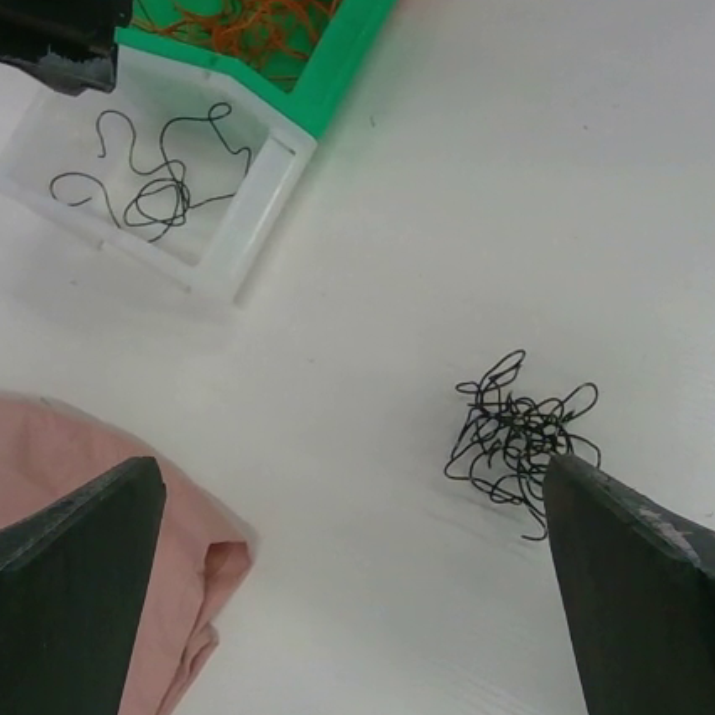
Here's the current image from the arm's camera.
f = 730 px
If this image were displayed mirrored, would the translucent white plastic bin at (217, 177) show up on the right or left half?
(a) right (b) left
a
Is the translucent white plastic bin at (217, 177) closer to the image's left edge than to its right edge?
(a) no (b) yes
b
